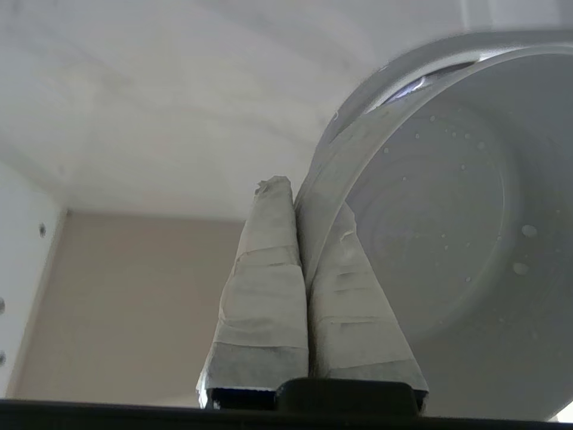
Are the camera and the spot at pixel (x=572, y=169) separated by more than 40 cm? Format: JSON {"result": false}
How much further from the camera does the spot at pixel (x=411, y=311) appear to be than the spot at pixel (x=489, y=120) in centimetres? Format: JSON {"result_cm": 3.0}
Find the depth of the spot at pixel (x=497, y=284). I need it in centimetres. Format: JSON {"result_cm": 18.9}
Can you tell if the spot at pixel (x=479, y=117) is closer to the camera than the spot at pixel (x=451, y=284)? Format: JSON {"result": true}
How far is the spot at pixel (x=451, y=284) to the spot at pixel (x=411, y=311) in centimetres? Format: JSON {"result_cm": 2.3}
